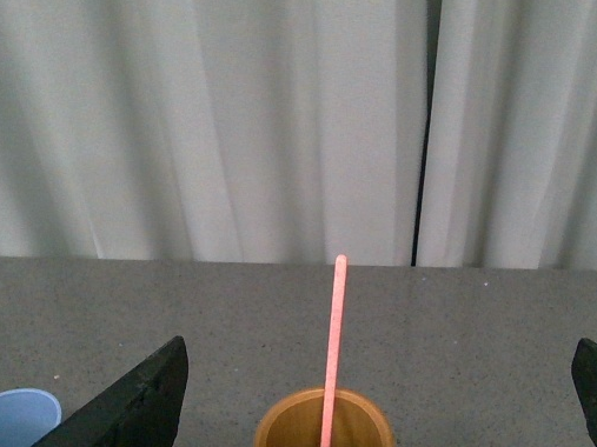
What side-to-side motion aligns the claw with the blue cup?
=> Approximately 238 millimetres left.
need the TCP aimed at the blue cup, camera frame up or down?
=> That's a move down.
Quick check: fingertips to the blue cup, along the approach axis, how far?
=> Approx. 144 millimetres.
